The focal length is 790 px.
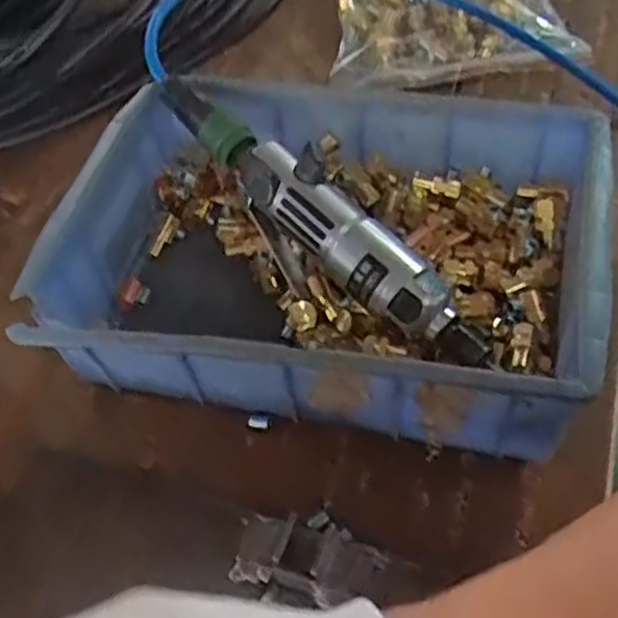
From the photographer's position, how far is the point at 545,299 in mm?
432

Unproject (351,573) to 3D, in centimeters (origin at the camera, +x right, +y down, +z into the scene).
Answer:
(2.0, 12.7, 37.6)

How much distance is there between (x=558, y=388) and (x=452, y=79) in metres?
0.327

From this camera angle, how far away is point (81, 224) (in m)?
0.452

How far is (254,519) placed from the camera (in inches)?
15.30

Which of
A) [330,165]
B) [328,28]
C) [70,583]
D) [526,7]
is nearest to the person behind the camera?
[70,583]

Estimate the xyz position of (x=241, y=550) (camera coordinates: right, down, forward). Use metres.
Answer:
(-0.033, 0.118, 0.381)

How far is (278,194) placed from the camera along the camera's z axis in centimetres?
45.1

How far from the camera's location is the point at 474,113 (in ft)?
1.560

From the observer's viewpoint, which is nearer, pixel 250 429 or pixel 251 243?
pixel 250 429

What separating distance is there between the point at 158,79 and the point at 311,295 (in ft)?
0.564

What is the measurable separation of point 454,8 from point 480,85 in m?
0.062

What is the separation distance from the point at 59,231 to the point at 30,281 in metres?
0.035

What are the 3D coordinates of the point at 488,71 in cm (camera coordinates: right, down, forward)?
(13.5, -17.9, 59.4)

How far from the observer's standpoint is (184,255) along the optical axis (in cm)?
51.1

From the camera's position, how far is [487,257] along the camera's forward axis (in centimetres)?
47.8

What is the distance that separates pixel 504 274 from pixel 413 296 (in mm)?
79

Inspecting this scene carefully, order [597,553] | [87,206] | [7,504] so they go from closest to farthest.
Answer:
[597,553] → [7,504] → [87,206]

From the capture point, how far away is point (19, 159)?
1.978ft

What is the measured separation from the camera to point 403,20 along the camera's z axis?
0.621 m

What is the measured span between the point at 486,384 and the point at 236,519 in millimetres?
142

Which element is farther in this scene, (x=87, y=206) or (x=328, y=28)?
(x=328, y=28)

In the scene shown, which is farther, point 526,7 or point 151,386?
point 526,7
